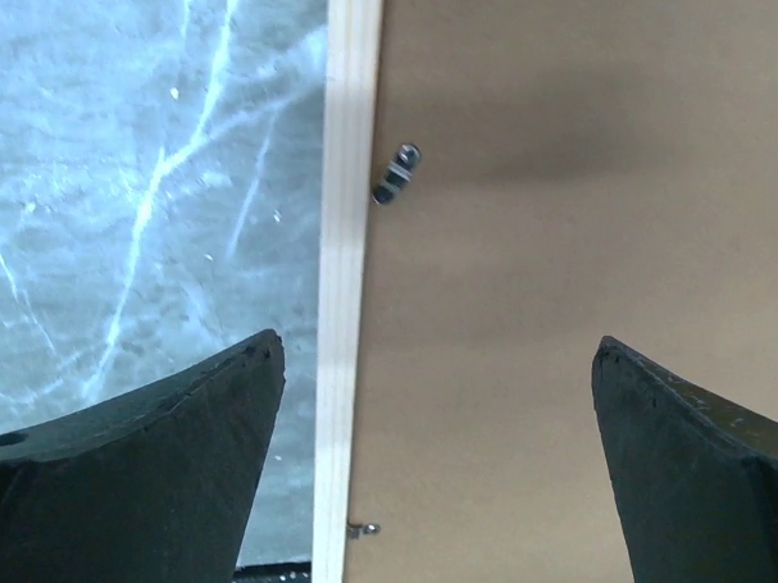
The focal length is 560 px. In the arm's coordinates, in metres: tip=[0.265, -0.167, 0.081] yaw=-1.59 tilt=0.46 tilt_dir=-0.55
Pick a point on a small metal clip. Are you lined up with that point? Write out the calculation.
Small metal clip: pixel (395, 180)
Where the gripper would land: (399, 237)
Error right in the picture ~ 0.000 m
Error up in the picture ~ 0.023 m
Picture right, in the arm's axes = (cos(yaw), sin(yaw)) = (cos(-1.59), sin(-1.59)) = (-0.019, -1.000)
Picture up, in the arm's axes = (-sin(yaw), cos(yaw)) = (1.000, -0.019)
Move = error right * picture right + error up * picture up = 0.000 * (-0.019, -1.000) + 0.023 * (1.000, -0.019) = (0.023, 0.000) m
New position = tip + move = (0.265, -0.167) + (0.023, 0.000) = (0.288, -0.167) m
Distance to move = sqrt(0.023**2 + 0.000**2) = 0.023 m
Lined up (within 0.02 m)? 0.023 >= 0.02, so no
